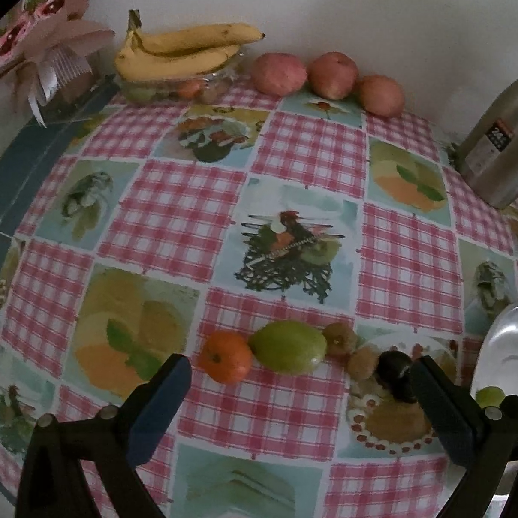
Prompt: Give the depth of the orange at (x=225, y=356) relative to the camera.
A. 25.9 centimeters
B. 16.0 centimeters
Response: B

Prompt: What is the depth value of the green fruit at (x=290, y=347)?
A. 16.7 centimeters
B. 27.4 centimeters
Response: A

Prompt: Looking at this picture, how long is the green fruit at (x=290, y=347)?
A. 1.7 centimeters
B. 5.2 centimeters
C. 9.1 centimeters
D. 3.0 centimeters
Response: B

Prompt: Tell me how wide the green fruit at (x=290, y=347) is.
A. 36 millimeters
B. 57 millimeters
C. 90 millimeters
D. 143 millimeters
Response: A

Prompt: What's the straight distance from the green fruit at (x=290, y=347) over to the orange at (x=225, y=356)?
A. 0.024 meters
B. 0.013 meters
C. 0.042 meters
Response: C

